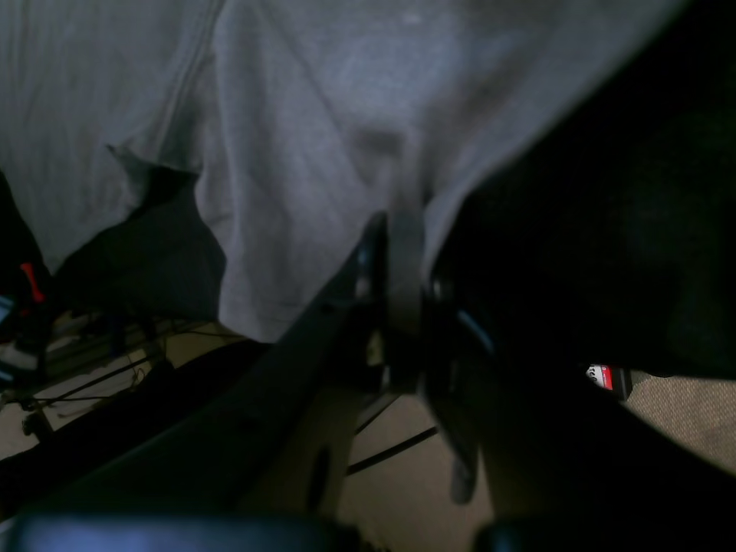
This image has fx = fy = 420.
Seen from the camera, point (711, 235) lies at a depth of 0.068m.
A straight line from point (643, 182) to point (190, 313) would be 0.242m long.
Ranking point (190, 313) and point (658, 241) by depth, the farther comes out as point (190, 313).
